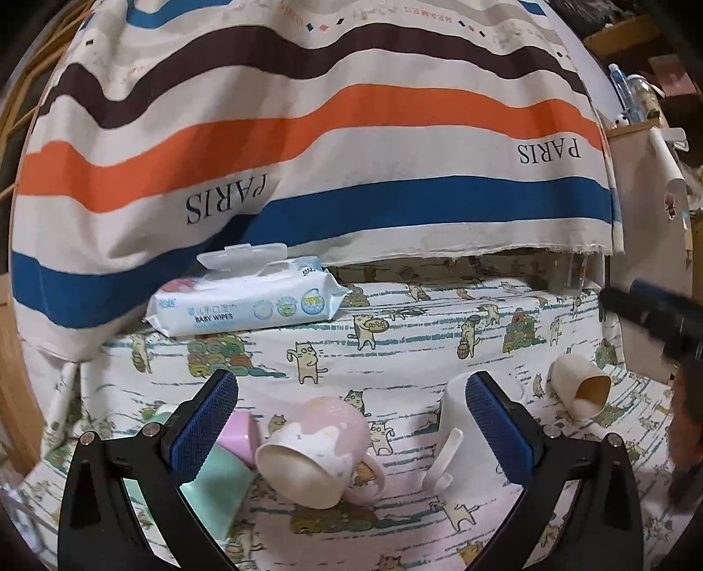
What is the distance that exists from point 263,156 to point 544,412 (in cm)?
52.3

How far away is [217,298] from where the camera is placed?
9.51 inches

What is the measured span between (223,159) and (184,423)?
275mm

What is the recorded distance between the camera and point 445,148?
315 millimetres

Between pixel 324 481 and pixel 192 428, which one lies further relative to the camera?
pixel 324 481

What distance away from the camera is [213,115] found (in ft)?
0.670

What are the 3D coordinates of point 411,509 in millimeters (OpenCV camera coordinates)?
(56, 197, 183)

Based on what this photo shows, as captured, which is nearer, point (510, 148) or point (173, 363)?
point (173, 363)

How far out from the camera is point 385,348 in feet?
0.969

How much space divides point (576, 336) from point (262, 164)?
59.3 cm

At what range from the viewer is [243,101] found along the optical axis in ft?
0.751

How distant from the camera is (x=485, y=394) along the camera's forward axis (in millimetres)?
91

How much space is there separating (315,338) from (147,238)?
21.0cm

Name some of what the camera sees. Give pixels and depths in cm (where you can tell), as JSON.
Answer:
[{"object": "mint cup", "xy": [214, 491]}, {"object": "cat-print cloth", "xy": [396, 333], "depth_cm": 29.7}, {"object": "pink cup", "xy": [239, 435], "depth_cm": 22.4}, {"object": "white mug", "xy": [456, 421], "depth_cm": 18.5}]

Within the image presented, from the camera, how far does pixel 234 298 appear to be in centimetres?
24.5

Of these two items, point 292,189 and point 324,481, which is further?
point 292,189

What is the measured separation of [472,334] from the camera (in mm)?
315

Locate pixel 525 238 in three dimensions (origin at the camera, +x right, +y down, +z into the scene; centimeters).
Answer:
(29.1, -9.0, 37.2)
